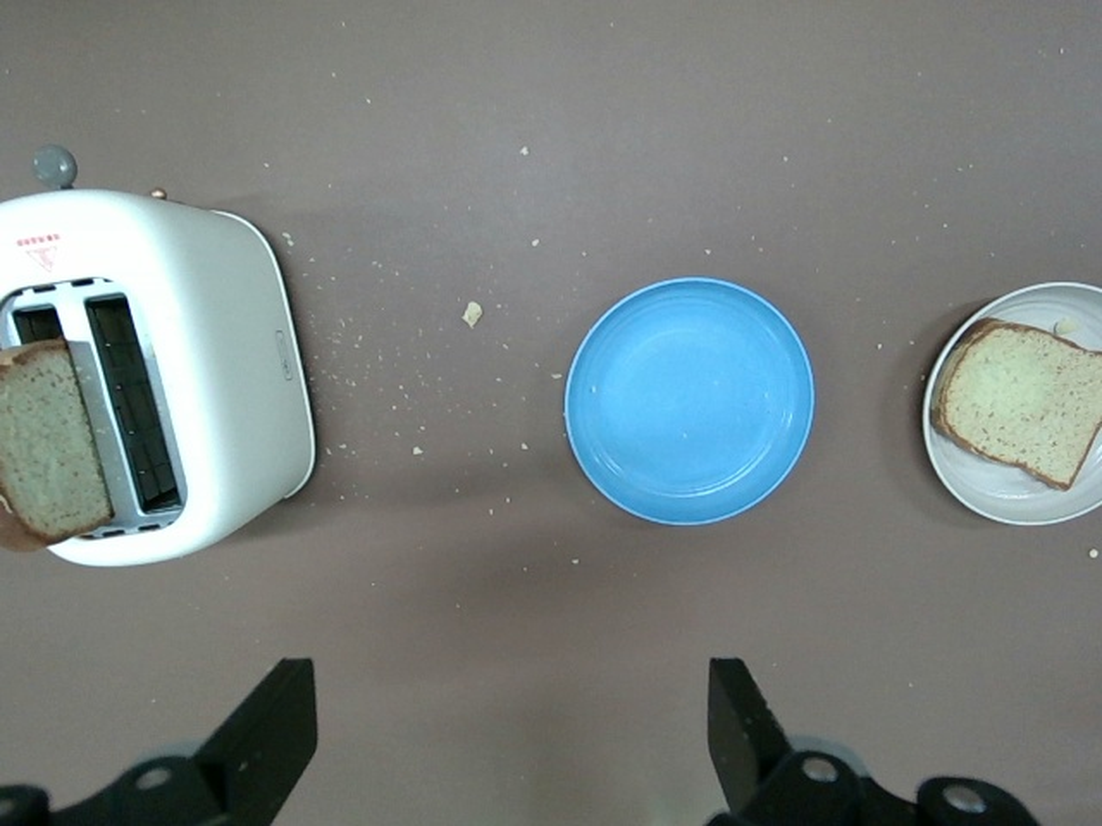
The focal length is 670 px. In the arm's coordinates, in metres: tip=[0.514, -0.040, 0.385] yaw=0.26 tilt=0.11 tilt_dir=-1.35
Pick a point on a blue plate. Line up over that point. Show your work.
Blue plate: at (691, 388)
Where the gripper would land: (545, 399)
Offset right in the picture ≈ 0.119 m
Offset up in the picture ≈ 0.008 m
Picture right, in the arm's axes = (cos(yaw), sin(yaw)) = (cos(0.26), sin(0.26)) = (0.966, 0.257)
Picture up, in the arm's axes = (-sin(yaw), cos(yaw)) = (-0.257, 0.966)
Move = offset right · picture right + offset up · picture up = 0.119 · (0.966, 0.257) + 0.008 · (-0.257, 0.966) = (0.113, 0.038) m
Target = tip + move = (0.514, -0.040) + (0.113, 0.038) = (0.627, -0.002) m
Length of the move = √(0.113² + 0.038²) = 0.119 m
Lined up to begin with (within 0.02 m)? 0.119 ≥ 0.02, so no
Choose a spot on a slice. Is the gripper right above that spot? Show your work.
Slice: at (55, 498)
Where the gripper would land: (545, 399)
Offset right in the picture ≈ -0.261 m
Offset up in the picture ≈ -0.013 m
Picture right, in the arm's axes = (cos(yaw), sin(yaw)) = (cos(0.26), sin(0.26)) = (0.966, 0.257)
Picture up, in the arm's axes = (-sin(yaw), cos(yaw)) = (-0.257, 0.966)
Move = offset right · picture right + offset up · picture up = -0.261 · (0.966, 0.257) + (-0.013) · (-0.257, 0.966) = (-0.249, -0.080) m
Target = tip + move = (0.514, -0.040) + (-0.249, -0.080) = (0.265, -0.120) m
Length of the move = √((-0.249)² + (-0.080)²) = 0.262 m
Lined up (within 0.02 m)? 0.262 ≥ 0.02, so no
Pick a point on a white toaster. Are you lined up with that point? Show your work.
White toaster: at (162, 291)
Where the gripper would land: (545, 399)
Offset right in the picture ≈ -0.213 m
Offset up in the picture ≈ 0.095 m
Picture right, in the arm's axes = (cos(yaw), sin(yaw)) = (cos(0.26), sin(0.26)) = (0.966, 0.257)
Picture up, in the arm's axes = (-sin(yaw), cos(yaw)) = (-0.257, 0.966)
Move = offset right · picture right + offset up · picture up = -0.213 · (0.966, 0.257) + 0.095 · (-0.257, 0.966) = (-0.230, 0.037) m
Target = tip + move = (0.514, -0.040) + (-0.230, 0.037) = (0.284, -0.003) m
Length of the move = √((-0.230)² + 0.037²) = 0.233 m
Lined up (within 0.02 m)? 0.233 ≥ 0.02, so no
